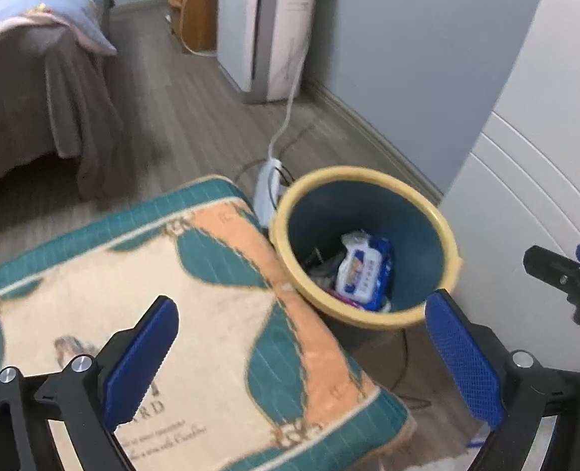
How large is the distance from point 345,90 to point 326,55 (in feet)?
0.53

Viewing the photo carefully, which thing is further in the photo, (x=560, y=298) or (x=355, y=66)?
(x=355, y=66)

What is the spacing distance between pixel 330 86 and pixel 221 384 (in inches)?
40.74

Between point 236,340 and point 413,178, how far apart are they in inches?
27.69

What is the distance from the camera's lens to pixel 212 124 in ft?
3.16

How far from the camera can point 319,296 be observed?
1.084 ft

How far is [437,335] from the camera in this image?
0.10 m

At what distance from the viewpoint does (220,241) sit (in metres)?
0.40

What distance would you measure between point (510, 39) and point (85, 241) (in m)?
0.84

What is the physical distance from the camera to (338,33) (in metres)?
0.87

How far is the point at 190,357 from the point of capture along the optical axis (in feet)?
1.01

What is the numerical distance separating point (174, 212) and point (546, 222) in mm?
571

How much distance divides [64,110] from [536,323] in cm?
107.2

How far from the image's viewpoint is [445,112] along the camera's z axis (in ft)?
2.15

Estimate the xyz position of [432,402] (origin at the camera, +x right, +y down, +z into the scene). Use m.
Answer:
(0.274, 0.338, 0.501)

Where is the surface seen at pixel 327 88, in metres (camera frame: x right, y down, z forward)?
(0.136, -0.545, 1.047)

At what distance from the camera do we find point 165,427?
25.8 centimetres

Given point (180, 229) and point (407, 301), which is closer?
point (180, 229)

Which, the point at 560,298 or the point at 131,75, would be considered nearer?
the point at 560,298

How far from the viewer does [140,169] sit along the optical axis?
797 mm

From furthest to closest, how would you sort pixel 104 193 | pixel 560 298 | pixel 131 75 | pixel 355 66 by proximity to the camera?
pixel 131 75
pixel 355 66
pixel 104 193
pixel 560 298

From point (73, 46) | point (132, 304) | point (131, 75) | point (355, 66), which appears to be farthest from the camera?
point (131, 75)

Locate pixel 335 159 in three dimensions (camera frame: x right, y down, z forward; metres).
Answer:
(0.140, -0.232, 0.915)
